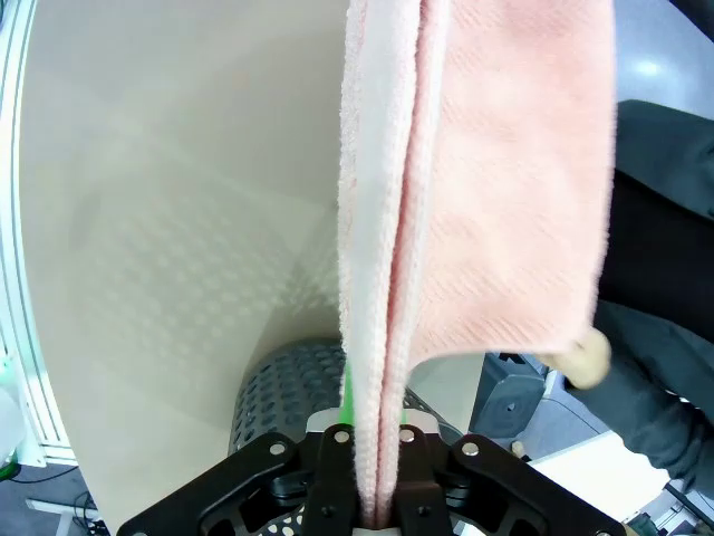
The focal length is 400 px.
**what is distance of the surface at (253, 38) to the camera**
Maybe 359 millimetres.

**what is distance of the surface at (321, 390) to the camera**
Maybe 332 millimetres.

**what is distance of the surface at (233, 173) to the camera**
Maybe 396 millimetres.

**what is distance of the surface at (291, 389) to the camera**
Maybe 345 millimetres.

